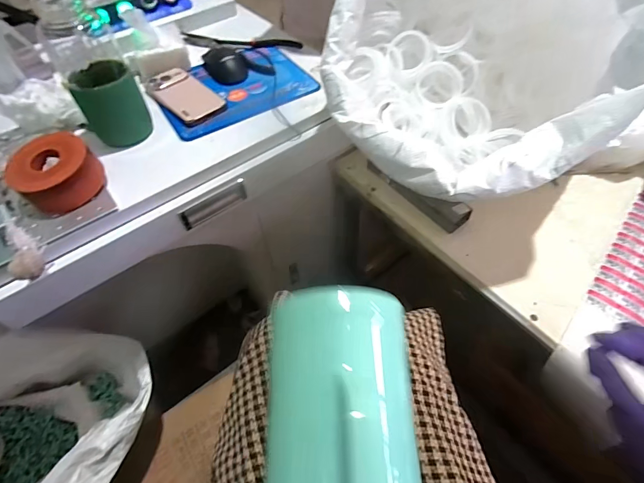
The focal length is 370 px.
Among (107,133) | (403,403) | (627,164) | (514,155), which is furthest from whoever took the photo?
(627,164)

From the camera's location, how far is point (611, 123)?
364 mm

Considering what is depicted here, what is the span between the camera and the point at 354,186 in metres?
0.668

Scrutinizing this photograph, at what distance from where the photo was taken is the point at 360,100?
18.52 inches

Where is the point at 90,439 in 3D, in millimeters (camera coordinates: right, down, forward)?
(-407, 349, 652)

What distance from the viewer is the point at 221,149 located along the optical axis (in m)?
0.568

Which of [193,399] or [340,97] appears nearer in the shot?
[340,97]

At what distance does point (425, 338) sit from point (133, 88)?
1.781 feet

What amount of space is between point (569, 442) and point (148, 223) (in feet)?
2.718

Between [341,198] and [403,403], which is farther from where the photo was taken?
[341,198]

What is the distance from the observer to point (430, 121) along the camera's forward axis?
1.687 feet

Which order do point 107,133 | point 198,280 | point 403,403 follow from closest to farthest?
point 403,403, point 107,133, point 198,280

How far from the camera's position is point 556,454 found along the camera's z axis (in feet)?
2.320

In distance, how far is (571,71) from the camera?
0.448 m

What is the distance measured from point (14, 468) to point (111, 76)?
89.6cm

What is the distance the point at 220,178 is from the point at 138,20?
0.333 meters

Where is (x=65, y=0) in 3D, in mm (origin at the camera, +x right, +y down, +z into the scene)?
(-328, -309, 479)

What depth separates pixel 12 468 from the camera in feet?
2.737

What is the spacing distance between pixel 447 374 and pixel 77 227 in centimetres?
50.0

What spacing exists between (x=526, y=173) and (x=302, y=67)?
45.3 centimetres

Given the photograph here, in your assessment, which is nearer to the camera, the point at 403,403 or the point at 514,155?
the point at 403,403

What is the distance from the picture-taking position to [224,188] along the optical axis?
1.866 feet

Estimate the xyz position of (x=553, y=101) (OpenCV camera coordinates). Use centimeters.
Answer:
(29.6, -17.9, 47.0)
